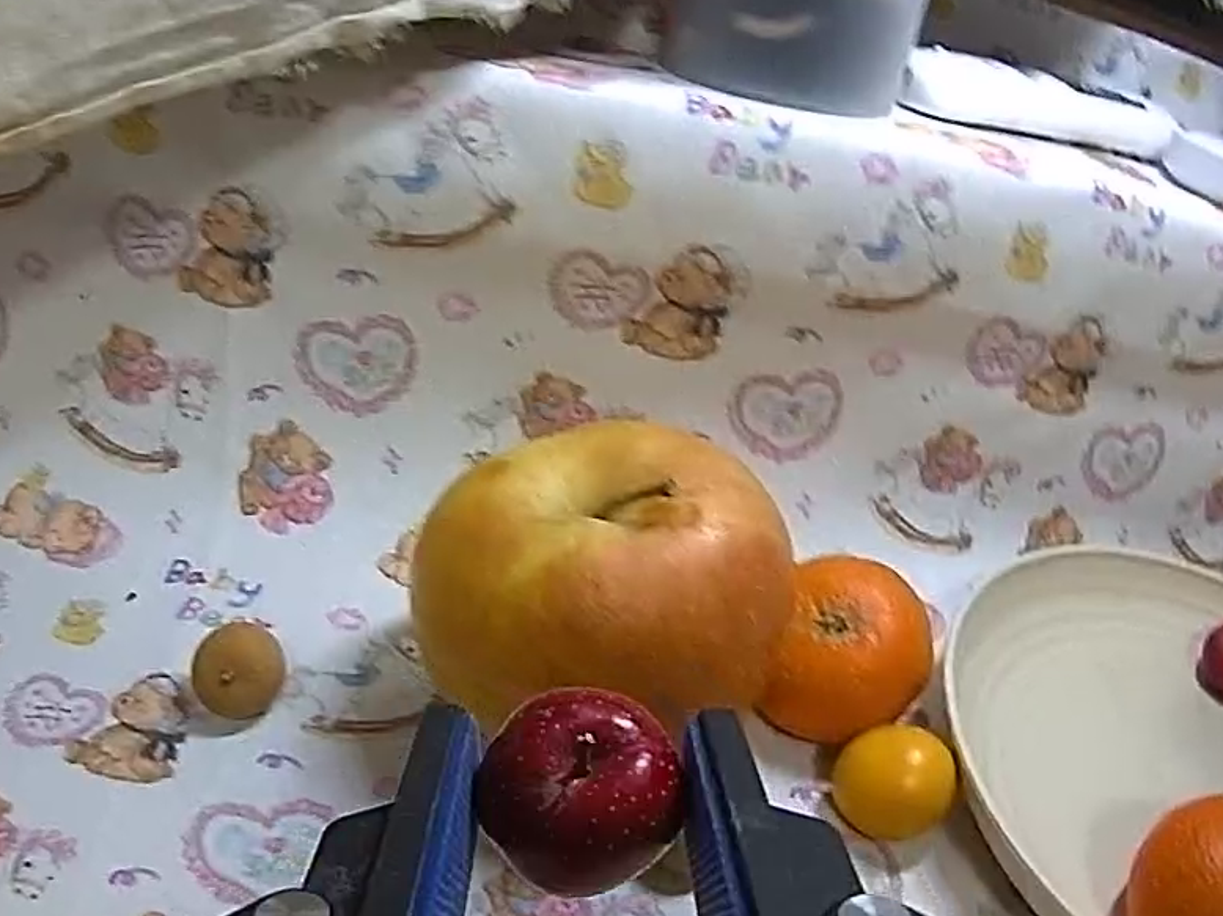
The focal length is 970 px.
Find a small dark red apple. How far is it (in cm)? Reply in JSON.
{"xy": [577, 800], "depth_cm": 10.5}
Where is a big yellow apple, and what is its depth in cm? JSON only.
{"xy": [604, 552], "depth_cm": 18.7}
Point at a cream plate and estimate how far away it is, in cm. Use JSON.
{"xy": [1085, 723], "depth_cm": 25.6}
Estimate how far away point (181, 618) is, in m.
0.26
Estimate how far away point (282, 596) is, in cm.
27.1
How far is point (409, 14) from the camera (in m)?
0.21
